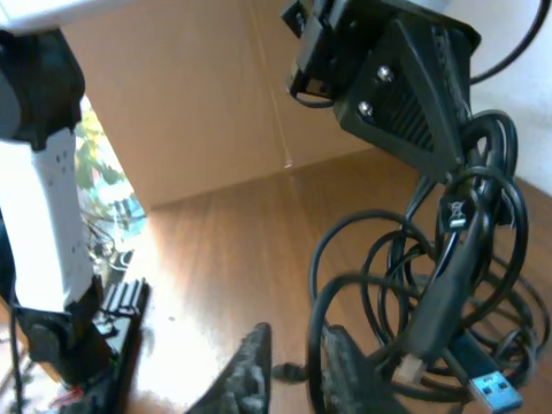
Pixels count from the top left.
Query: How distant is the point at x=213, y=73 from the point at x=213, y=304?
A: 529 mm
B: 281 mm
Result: A: 529 mm
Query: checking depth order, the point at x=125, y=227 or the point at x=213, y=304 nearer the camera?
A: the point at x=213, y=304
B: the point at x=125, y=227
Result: A: the point at x=213, y=304
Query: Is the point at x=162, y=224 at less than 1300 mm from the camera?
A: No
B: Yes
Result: B: Yes
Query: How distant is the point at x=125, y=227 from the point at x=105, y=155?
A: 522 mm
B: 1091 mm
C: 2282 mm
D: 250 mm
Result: A: 522 mm
